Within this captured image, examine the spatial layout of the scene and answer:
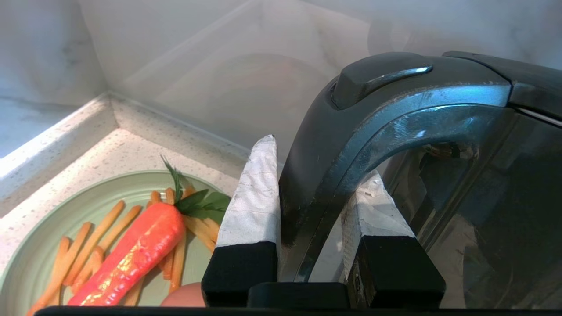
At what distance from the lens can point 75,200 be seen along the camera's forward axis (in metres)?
0.280

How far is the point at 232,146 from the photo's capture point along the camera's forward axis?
342 mm

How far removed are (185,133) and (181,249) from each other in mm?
139

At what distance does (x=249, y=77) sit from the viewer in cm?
27.2

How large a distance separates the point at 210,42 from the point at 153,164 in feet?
0.575

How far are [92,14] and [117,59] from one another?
49 millimetres

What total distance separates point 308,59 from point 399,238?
0.619ft

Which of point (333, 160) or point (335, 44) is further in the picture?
point (335, 44)

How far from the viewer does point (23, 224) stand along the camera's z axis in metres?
0.280

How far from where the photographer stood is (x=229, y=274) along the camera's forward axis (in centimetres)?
7.4

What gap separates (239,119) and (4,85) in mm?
212

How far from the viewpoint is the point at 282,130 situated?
301 millimetres

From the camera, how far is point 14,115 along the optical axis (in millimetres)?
270

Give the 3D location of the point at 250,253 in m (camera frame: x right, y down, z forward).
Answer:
(-0.009, 0.025, 0.079)

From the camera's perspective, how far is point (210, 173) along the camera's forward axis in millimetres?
360

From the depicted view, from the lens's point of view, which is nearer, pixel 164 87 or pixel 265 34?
pixel 265 34

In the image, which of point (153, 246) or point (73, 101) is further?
point (73, 101)

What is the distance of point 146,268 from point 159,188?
0.332 ft

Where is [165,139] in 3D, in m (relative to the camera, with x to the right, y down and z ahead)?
(-0.148, -0.030, 0.365)

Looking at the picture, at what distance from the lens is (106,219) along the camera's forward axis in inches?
11.31

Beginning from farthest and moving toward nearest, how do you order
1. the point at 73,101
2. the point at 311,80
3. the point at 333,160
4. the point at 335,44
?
1. the point at 73,101
2. the point at 311,80
3. the point at 335,44
4. the point at 333,160

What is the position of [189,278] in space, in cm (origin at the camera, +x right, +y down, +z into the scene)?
(-8.8, 11.0, 27.1)

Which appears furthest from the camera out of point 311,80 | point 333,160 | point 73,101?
point 73,101
